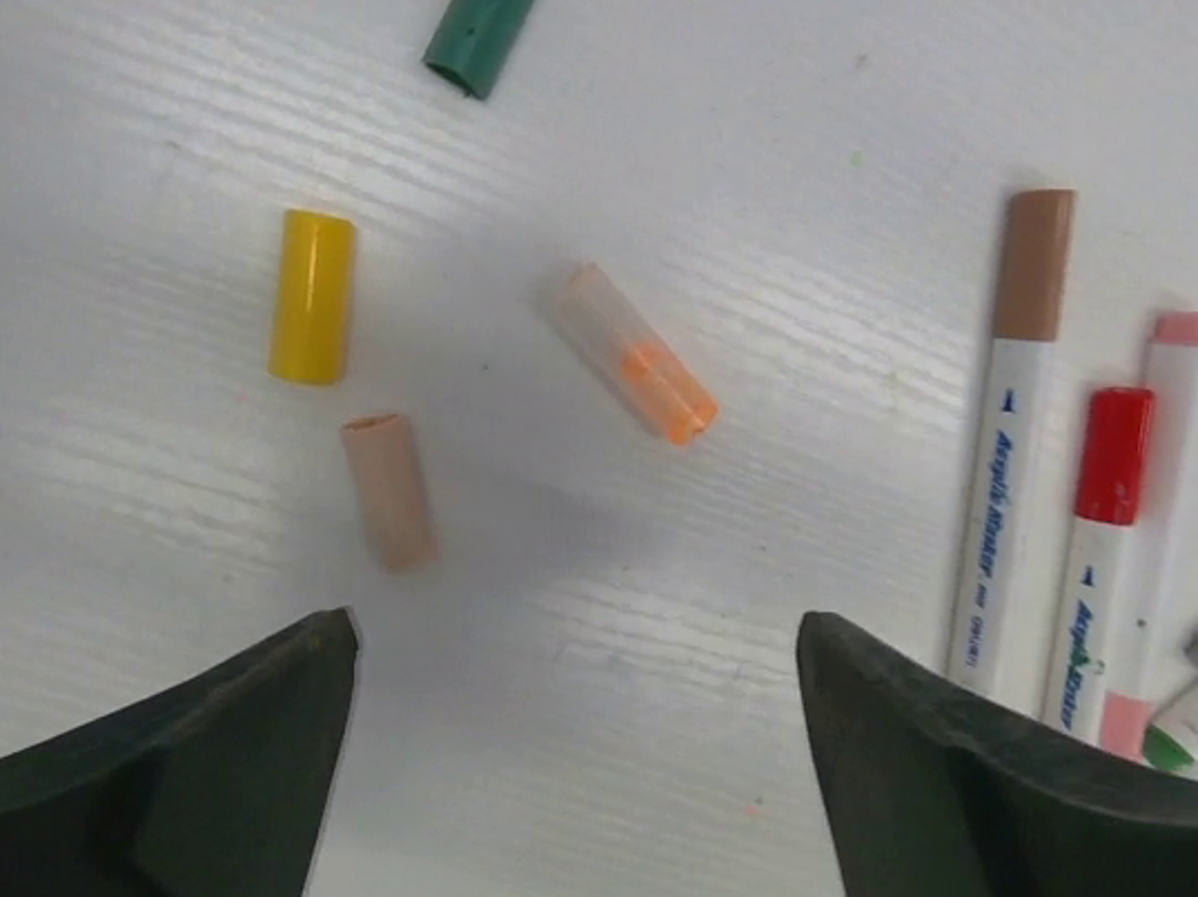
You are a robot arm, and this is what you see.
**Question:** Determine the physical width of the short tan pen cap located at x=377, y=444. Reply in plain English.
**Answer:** 13 millimeters

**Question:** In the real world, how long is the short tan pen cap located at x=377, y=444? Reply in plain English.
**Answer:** I make the short tan pen cap located at x=377, y=444 about 31 millimeters.

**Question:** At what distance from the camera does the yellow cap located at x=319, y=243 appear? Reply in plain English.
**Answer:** Close to 155 millimeters.

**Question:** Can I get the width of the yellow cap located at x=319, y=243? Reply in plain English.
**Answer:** 12 millimeters wide.

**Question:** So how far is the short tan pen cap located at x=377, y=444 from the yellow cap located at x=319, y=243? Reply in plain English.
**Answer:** Around 38 millimeters, point to point.

